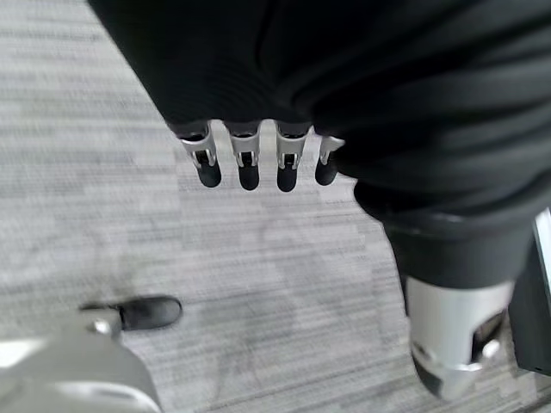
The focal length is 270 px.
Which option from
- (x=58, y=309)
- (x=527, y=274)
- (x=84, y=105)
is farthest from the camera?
(x=527, y=274)

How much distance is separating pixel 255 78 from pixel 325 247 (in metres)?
0.627

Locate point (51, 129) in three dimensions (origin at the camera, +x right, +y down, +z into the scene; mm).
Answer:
(-460, -186, 535)

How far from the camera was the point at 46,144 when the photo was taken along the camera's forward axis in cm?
52.9

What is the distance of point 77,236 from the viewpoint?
1.711 ft

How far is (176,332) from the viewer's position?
55.2cm

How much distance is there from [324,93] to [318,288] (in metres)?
0.630

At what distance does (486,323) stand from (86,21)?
84.9 cm

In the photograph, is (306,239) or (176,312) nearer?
(176,312)

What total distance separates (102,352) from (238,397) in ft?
1.185

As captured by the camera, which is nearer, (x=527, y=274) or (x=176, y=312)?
(x=176, y=312)

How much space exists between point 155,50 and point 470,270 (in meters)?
0.090

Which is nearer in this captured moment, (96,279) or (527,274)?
(96,279)

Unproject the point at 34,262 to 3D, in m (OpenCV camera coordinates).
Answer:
(-0.456, 0.075, 0.493)

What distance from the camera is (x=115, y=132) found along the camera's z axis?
22.42 inches

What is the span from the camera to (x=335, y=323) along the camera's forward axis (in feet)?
2.154

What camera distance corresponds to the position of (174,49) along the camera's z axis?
0.201 feet

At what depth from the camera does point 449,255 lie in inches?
2.51

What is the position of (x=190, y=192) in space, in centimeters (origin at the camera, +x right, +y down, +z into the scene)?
(-20.2, -6.7, 59.7)

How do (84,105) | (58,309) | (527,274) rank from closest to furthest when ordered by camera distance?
(58,309) → (84,105) → (527,274)

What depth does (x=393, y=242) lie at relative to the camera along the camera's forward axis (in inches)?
3.05

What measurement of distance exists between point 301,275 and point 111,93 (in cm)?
58.7

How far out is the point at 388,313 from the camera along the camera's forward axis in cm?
70.8
